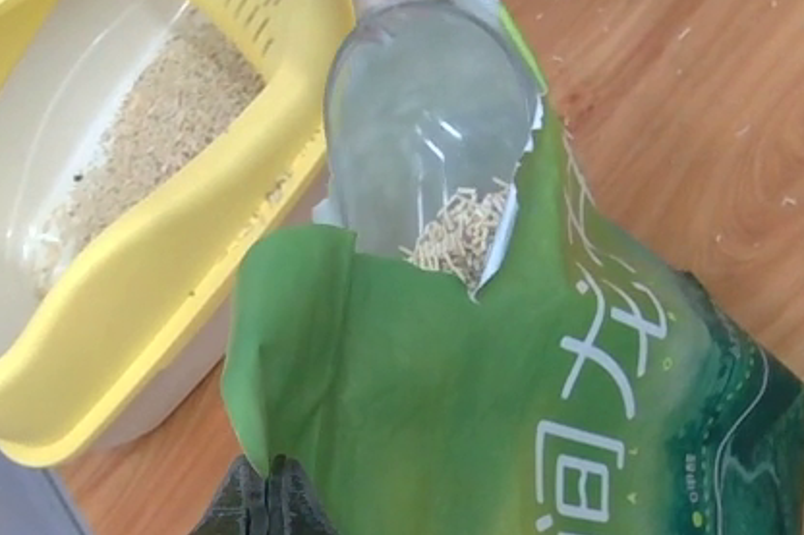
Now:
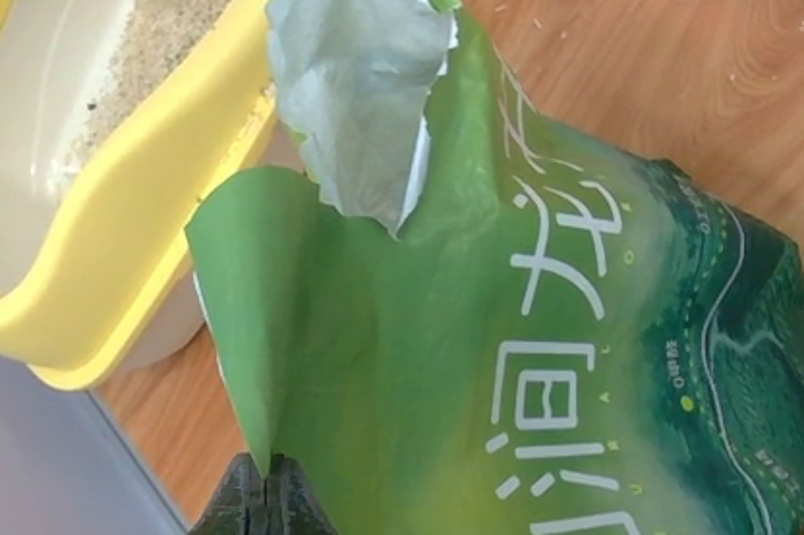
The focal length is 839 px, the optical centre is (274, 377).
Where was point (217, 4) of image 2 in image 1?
[218, 98]
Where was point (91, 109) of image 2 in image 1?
[77, 180]
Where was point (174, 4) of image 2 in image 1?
[174, 92]
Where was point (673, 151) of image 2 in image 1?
hidden
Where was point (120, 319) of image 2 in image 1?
[96, 401]
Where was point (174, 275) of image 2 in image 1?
[158, 363]
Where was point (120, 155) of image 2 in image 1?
[121, 243]
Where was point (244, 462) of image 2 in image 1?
on the gripper
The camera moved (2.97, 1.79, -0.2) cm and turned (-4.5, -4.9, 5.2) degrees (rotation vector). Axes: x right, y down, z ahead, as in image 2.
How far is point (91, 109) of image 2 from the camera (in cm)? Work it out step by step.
Match in image 1: (77, 180)
Lens distortion: small
Without the rotation = (77, 180) rotated by (4.5, 4.9, -5.2) degrees = (128, 129)
Shift in x = 128 - 91 = 37 px
Pixels from centre = 128 - 274 = -146 px
Depth = (focal length * move right - pixels from centre * move ahead) / shift = (839 * 2.97 - (-146) * (-0.2)) / 37 = (2491.83 - 29.2) / 37 = 2462.63 / 37 = 66.6 cm
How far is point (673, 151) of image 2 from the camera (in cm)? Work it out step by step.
Match in image 1: hidden, so can't triangulate
Depth by eye: about 37.8 cm
